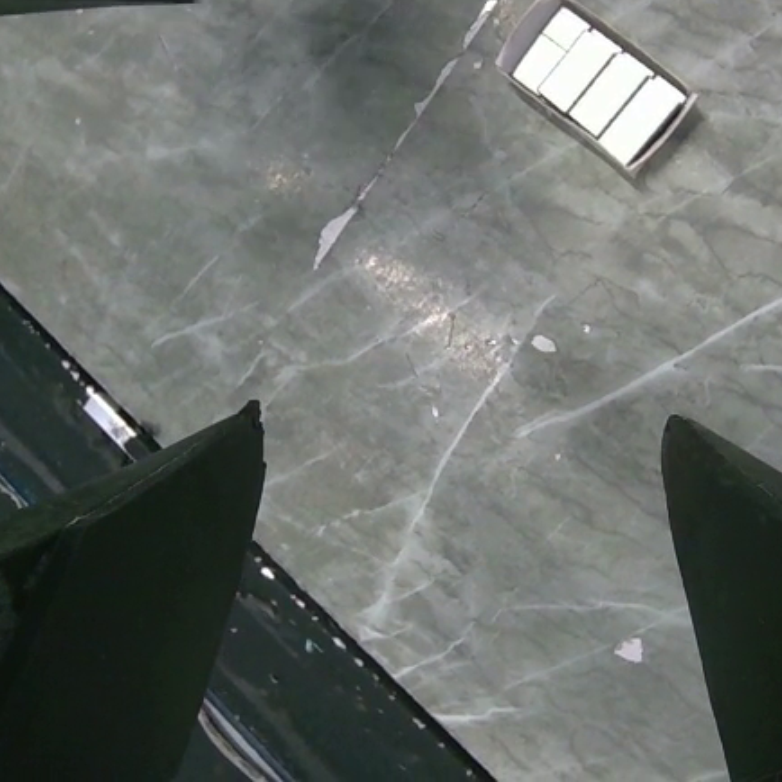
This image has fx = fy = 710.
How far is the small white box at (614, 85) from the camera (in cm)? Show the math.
Real span ≈ 2.5 cm
Endpoints: (582, 124), (637, 60)
Span in the image = √((637 − 582)² + (124 − 60)²) = 84 px
Distance = focal length × real span / span in the image = 710 × 2.5 / 84 = 21.1 cm
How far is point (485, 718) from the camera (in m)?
0.253
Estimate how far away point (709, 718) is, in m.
0.230
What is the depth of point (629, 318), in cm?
23.0
